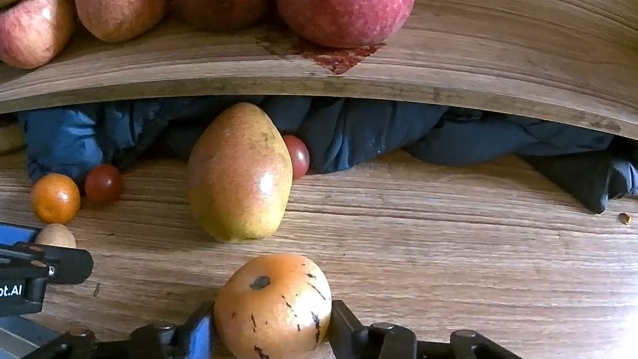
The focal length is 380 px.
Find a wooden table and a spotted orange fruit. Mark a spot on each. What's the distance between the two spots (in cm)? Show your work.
Wooden table: pixel (471, 244), depth ≈ 18.4 cm
Spotted orange fruit: pixel (272, 308), depth ≈ 12.3 cm
Offset in the image plane ≈ 10.8 cm
Depth offset = 18.4 - 12.3 = 6.1 cm
Total distance = sqrt(offset in the image plane^2 + depth offset^2) = sqrt(10.8^2 + 6.1^2) = 12.4 cm
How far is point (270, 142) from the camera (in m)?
0.176
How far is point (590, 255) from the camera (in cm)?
16.7
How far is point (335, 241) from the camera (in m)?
0.196
